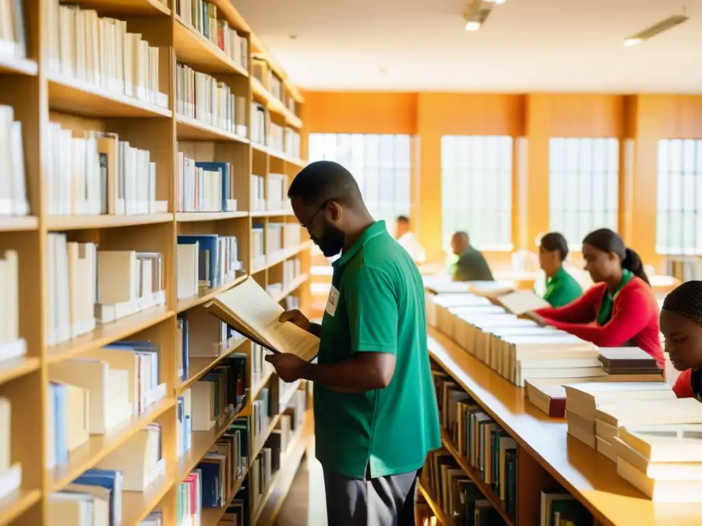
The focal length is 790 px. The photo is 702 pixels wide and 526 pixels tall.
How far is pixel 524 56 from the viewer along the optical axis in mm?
8664

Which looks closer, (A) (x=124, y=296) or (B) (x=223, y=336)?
(A) (x=124, y=296)

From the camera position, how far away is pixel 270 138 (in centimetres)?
575

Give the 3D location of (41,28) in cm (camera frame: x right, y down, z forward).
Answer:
(-68, -52, 175)

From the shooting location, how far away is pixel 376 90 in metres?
11.4

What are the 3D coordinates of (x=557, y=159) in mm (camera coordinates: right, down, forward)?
(3141, -1568, 12055)

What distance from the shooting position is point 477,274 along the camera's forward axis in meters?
8.07

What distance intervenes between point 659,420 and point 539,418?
76cm

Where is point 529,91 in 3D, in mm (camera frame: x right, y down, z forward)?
(2564, -2466, 11391)

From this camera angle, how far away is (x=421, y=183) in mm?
11531

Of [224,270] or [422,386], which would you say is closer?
[422,386]

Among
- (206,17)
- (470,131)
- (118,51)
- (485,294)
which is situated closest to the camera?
(118,51)

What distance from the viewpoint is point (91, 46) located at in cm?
225

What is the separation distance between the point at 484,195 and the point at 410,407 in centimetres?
980

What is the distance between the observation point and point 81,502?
2064 mm

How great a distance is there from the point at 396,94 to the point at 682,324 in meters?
9.40

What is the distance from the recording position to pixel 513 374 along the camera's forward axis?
358 cm

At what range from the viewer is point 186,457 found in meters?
3.11

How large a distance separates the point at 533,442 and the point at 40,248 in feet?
5.68

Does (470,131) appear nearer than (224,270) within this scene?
No

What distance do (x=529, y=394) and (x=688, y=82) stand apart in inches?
343

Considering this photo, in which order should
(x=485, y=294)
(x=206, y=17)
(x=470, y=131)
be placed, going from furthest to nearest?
(x=470, y=131)
(x=485, y=294)
(x=206, y=17)

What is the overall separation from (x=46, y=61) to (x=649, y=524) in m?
1.80
